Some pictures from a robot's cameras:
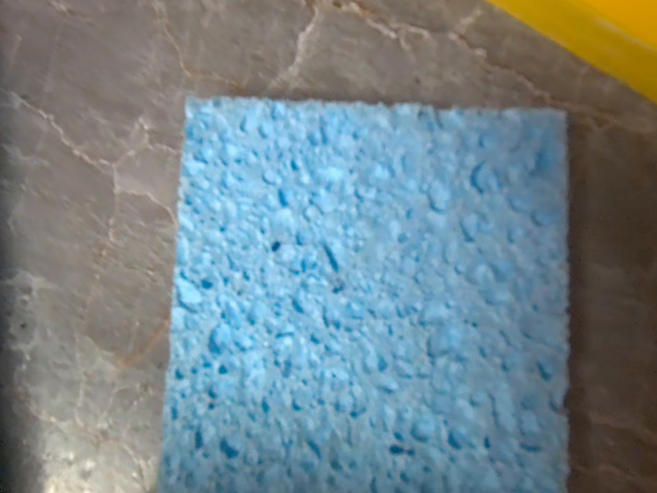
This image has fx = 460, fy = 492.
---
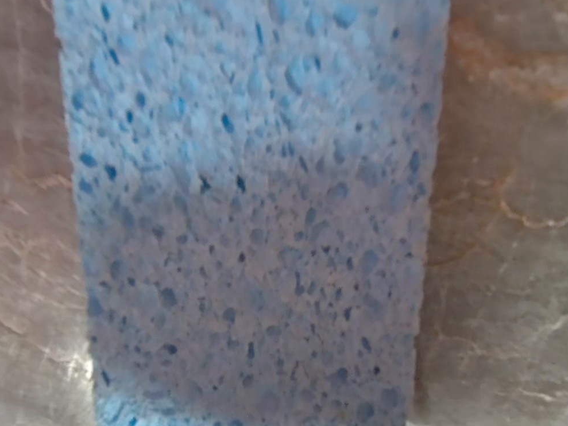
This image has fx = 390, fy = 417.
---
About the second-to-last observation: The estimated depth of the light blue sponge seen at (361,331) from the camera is 8.3 cm.
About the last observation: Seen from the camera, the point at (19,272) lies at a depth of 9.4 cm.
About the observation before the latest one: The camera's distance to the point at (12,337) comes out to 10.2 cm.
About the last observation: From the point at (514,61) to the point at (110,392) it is 11.6 cm.
